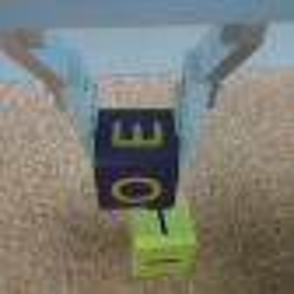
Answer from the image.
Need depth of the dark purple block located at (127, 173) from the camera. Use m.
0.170
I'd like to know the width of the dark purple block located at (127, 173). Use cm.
3.7
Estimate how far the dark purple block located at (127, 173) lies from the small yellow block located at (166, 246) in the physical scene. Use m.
0.055
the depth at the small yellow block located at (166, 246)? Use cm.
20.0
